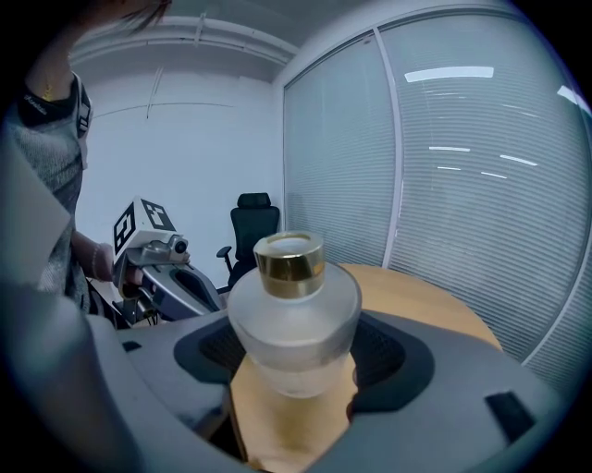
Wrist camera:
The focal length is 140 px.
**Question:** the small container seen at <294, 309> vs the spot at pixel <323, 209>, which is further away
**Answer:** spot at pixel <323, 209>

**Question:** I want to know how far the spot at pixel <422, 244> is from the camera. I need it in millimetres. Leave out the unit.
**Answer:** 580

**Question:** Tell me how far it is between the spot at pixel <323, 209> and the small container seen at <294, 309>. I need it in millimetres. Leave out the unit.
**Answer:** 1070

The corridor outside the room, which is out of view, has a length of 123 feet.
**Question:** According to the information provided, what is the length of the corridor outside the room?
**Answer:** The corridor outside the room is 123 feet long.

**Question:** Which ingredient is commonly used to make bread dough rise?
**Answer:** Yeast

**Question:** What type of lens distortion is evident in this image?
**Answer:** Wide-angle fisheye distortion

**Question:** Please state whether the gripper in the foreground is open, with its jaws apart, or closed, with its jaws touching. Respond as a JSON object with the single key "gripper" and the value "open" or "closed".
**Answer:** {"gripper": "open"}

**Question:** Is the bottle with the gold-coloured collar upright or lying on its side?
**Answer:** The bottle is upright.

